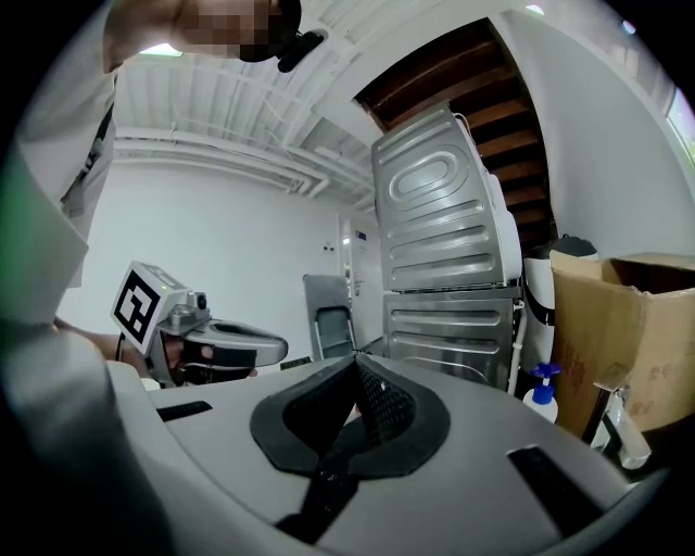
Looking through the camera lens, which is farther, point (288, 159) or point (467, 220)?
point (288, 159)

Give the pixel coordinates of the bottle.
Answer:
(540, 394)

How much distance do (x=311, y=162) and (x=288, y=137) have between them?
0.501m

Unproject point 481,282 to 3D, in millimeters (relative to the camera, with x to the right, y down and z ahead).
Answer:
(400, 22, 435)

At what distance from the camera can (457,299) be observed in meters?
0.491

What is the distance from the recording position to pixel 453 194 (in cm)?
49.5

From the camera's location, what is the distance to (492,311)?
40.8cm

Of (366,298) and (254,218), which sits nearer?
(254,218)

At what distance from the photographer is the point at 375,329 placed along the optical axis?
2591 mm

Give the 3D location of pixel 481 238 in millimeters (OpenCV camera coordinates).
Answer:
(407, -120, 436)

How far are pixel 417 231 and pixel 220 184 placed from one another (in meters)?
2.054

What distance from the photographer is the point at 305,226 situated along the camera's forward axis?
205.4 cm

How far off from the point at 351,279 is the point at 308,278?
69.0cm

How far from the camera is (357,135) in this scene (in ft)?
4.190

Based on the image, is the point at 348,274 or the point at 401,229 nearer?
the point at 401,229

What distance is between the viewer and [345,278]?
7.482 ft

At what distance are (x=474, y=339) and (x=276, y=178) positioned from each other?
2357 millimetres

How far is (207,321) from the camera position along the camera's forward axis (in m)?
0.151
